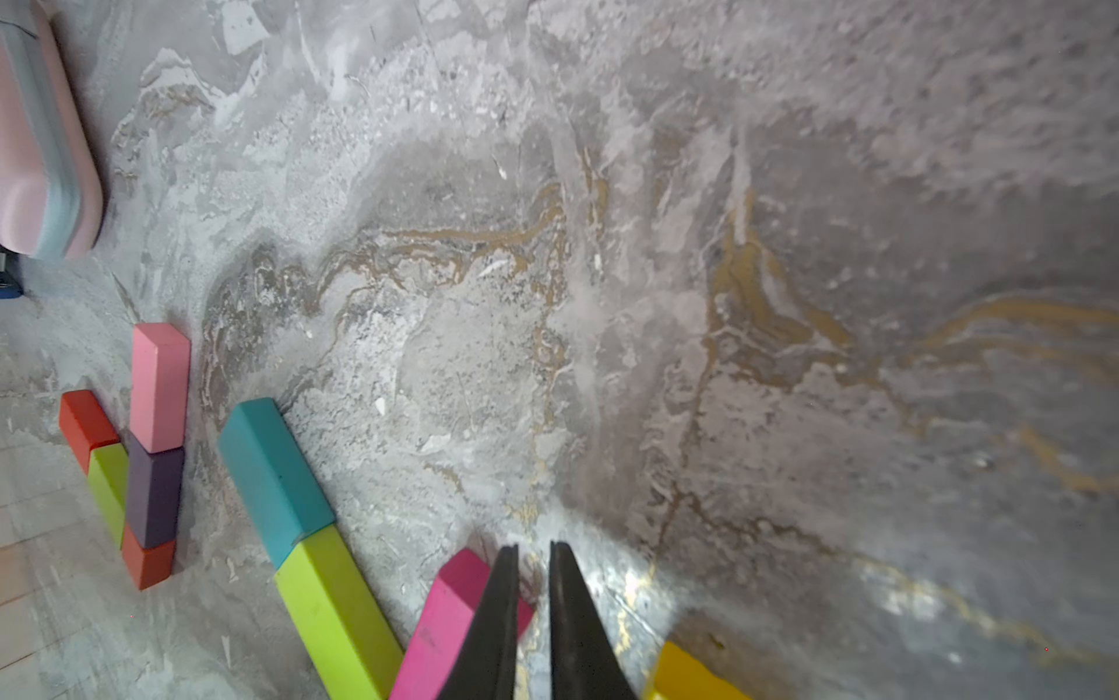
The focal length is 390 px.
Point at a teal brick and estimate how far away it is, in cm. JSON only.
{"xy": [281, 494], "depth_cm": 15.2}
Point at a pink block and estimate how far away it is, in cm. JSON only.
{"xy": [161, 346], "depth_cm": 20.0}
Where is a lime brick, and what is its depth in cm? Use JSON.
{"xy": [351, 645], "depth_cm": 13.8}
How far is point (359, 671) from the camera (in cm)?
13.7
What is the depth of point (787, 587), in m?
0.086
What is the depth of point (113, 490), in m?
0.248
